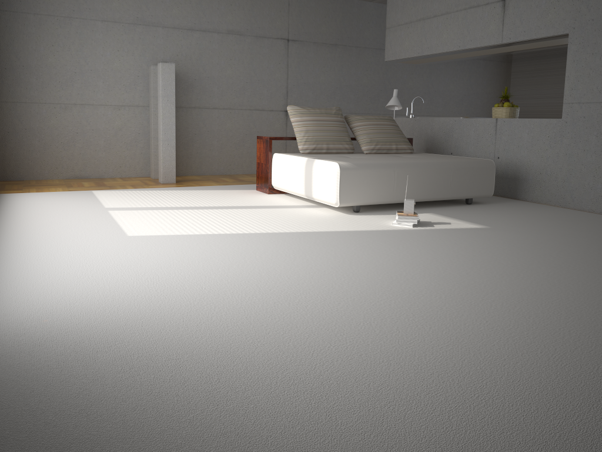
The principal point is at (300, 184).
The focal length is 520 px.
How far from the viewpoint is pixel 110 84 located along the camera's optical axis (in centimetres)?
774

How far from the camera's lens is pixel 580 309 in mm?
2625

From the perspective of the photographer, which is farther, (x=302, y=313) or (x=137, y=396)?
(x=302, y=313)

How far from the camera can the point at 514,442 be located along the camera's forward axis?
4.95ft

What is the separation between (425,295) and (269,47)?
682 cm

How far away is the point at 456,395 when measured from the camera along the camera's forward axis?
1.76m

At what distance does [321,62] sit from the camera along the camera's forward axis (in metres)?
9.32

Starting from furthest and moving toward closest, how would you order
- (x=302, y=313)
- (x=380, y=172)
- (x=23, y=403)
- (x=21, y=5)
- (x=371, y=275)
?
(x=21, y=5) → (x=380, y=172) → (x=371, y=275) → (x=302, y=313) → (x=23, y=403)

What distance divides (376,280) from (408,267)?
380mm

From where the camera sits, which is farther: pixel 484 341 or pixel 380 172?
pixel 380 172

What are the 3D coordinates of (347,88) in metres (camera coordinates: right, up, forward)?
(0.87, 1.77, 9.64)

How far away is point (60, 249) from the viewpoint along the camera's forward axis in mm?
3573

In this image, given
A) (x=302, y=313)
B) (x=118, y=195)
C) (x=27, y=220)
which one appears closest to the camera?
(x=302, y=313)

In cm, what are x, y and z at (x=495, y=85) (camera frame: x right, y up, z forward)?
(425, 215, 1134)

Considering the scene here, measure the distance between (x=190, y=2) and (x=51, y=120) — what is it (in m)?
2.76

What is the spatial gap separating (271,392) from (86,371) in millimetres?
683

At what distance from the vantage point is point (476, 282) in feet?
10.0

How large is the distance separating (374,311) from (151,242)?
1.96 meters

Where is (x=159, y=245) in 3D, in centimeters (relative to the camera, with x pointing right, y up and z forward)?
(-102, -44, 375)

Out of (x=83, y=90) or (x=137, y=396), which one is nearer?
(x=137, y=396)

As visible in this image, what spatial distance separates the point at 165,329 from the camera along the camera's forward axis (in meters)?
2.26

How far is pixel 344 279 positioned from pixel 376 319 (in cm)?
62

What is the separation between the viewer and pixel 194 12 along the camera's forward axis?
26.9 feet
